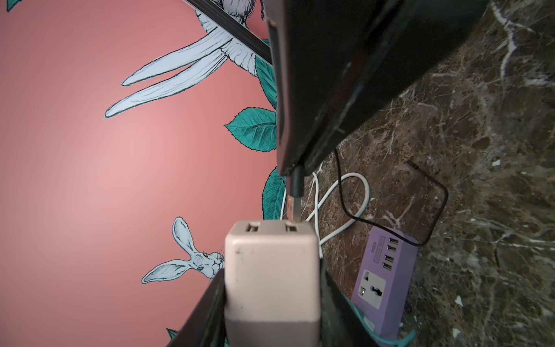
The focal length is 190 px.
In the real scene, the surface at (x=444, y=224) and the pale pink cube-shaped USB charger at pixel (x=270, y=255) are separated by 27.1 centimeters, point to point.
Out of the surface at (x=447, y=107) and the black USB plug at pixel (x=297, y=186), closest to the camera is the black USB plug at pixel (x=297, y=186).
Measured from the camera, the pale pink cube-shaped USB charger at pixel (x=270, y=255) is 7.7 centimeters away.
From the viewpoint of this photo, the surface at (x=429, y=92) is 33.5 centimeters away.
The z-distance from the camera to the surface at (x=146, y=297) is 48.5 centimeters.
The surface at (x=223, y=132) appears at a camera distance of 63.0 centimeters.
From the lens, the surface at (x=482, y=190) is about 22.3 centimeters away.
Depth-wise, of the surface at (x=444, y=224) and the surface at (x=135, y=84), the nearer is the surface at (x=444, y=224).
